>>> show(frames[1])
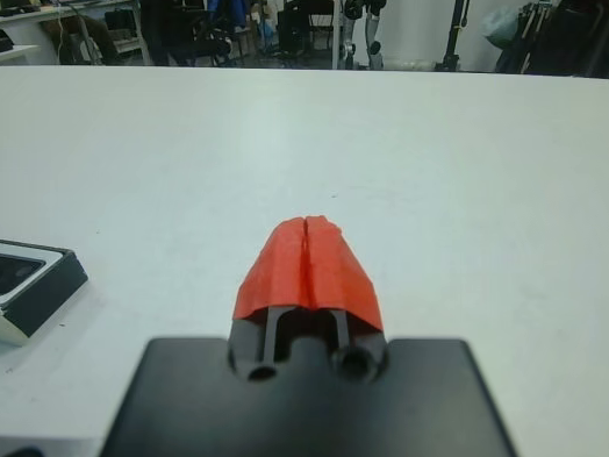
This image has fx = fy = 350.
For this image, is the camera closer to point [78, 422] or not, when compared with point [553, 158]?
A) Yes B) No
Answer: A
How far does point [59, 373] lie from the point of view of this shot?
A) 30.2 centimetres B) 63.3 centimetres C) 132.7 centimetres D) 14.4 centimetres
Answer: D
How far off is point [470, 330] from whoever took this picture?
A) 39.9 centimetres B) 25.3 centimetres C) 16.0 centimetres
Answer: C
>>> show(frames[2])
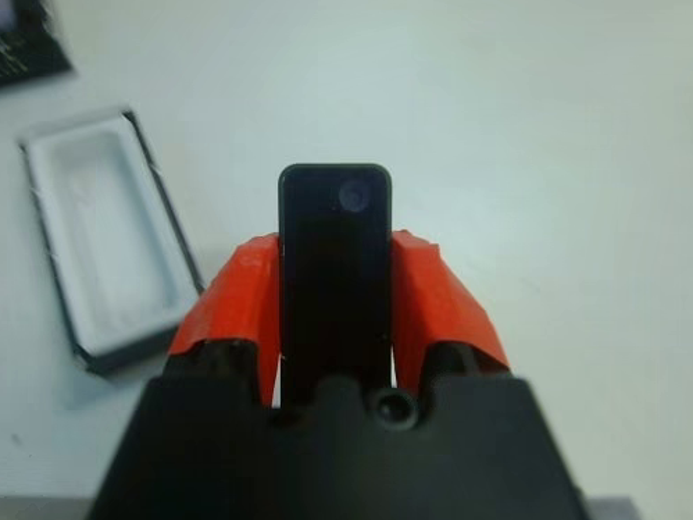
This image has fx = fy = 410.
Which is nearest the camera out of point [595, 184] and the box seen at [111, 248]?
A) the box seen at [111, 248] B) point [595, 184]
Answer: A
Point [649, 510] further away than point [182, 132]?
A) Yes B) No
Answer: B
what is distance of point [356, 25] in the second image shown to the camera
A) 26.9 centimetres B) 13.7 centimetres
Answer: A
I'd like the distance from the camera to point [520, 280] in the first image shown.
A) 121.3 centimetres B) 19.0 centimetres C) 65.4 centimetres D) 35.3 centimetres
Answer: B
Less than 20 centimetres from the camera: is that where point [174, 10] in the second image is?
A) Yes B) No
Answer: B
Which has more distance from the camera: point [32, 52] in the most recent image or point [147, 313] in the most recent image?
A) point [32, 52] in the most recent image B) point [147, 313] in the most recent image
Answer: A
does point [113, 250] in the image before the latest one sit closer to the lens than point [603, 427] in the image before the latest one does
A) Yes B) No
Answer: B
